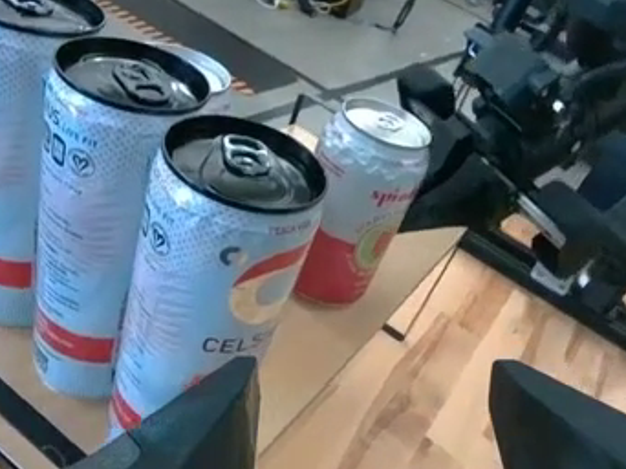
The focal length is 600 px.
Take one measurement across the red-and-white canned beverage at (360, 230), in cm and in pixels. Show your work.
True span ≈ 12.9 cm
Edges: (350, 301), (380, 102)
Span in pixels = √((380 - 350)² + (301 - 102)²) = 201 px
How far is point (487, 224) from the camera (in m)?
0.42
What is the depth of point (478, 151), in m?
0.40
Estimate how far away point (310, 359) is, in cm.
35.3
